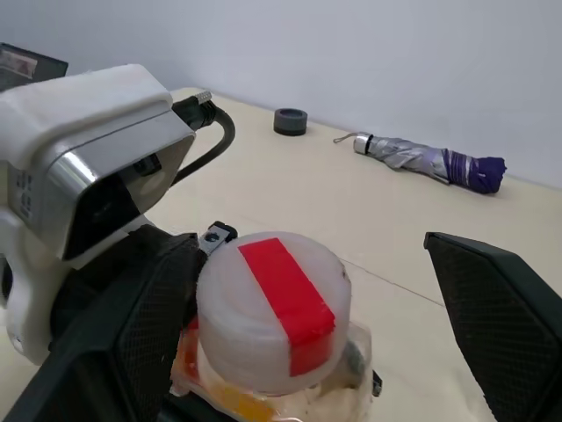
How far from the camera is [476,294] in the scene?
78 mm

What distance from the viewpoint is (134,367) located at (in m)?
0.063

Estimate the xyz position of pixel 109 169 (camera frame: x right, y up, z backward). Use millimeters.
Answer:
(-38, 10, -79)

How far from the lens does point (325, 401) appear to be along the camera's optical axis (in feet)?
0.332

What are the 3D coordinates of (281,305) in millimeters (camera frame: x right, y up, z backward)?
(1, -22, -81)

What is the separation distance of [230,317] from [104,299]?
29 millimetres

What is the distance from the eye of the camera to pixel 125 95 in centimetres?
8.8

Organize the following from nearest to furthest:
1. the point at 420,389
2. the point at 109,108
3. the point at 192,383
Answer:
1. the point at 109,108
2. the point at 192,383
3. the point at 420,389

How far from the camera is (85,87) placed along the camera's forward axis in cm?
8.4

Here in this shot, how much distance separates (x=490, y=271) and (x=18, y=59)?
115.2cm

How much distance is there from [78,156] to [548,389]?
0.104 metres

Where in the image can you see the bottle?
(273,338)

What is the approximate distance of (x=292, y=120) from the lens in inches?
25.00

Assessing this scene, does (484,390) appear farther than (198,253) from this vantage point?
No

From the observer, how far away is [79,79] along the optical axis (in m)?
0.085

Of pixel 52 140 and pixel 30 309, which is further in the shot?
pixel 30 309

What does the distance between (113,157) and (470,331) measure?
0.093 metres

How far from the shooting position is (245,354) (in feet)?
0.266
